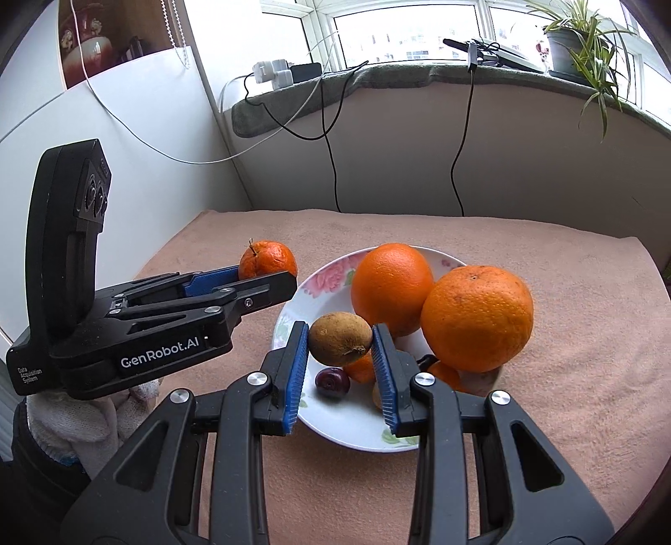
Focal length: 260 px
Of pixel (x=266, y=128) and pixel (x=388, y=356), the one sitting further away is pixel (x=266, y=128).
The range from the camera to pixel (x=172, y=284) is 14.8 cm.
The distance between the camera and pixel (x=466, y=204) comes out to 41.3 cm.
Pixel (x=165, y=120) has a depth from the camera of 36.6 cm.
